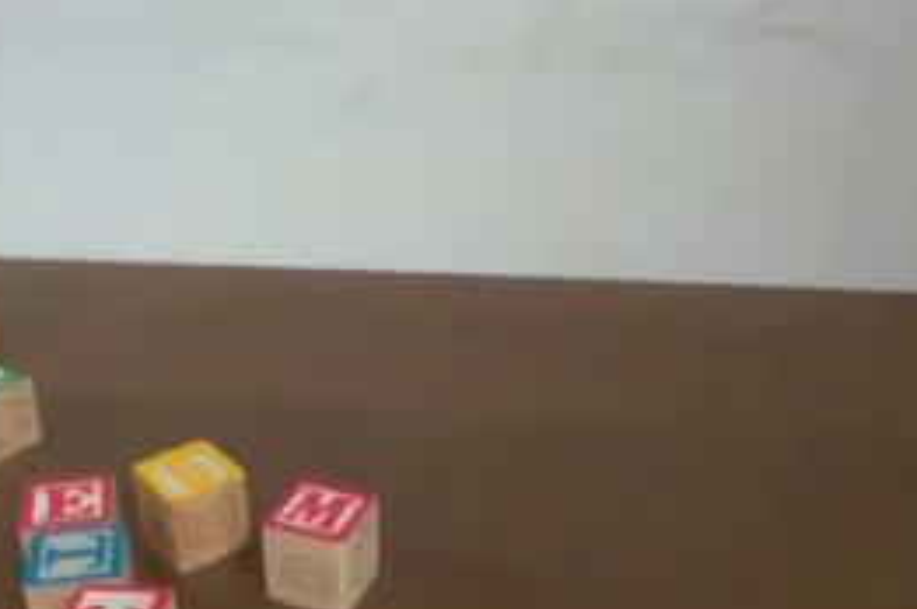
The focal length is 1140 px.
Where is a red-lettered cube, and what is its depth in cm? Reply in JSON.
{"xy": [320, 530], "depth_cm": 37.0}
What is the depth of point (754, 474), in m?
0.452
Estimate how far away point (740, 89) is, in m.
0.566
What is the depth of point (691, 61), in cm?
56.1
